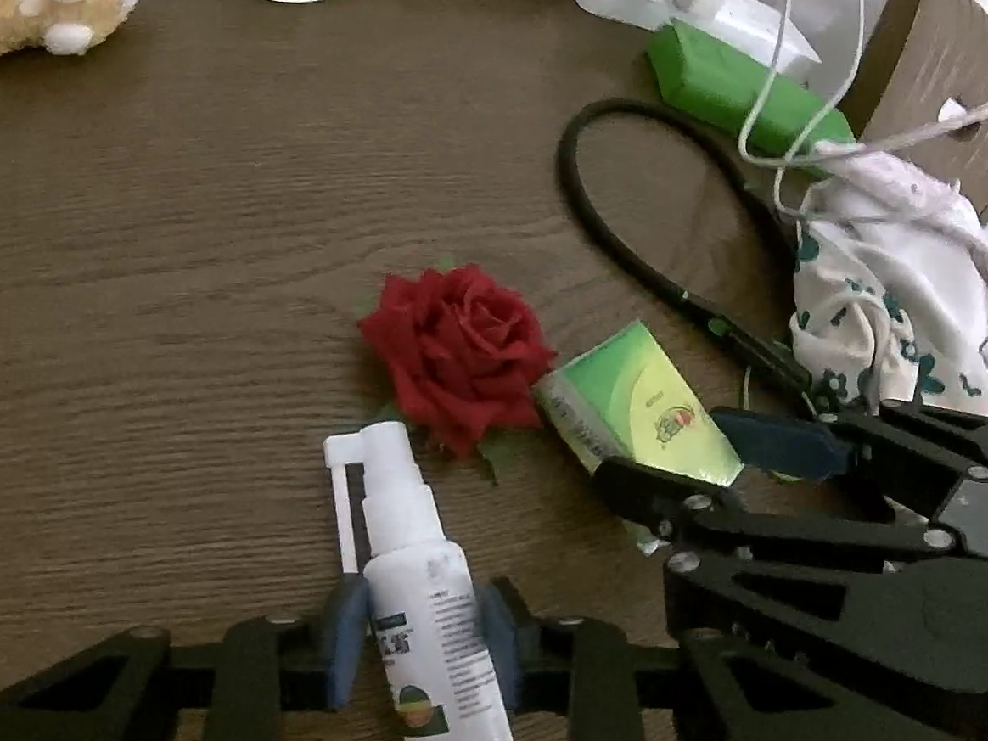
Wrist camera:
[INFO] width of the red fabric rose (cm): 4.9
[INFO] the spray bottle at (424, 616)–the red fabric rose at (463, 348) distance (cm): 8.1
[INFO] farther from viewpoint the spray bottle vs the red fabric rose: red fabric rose
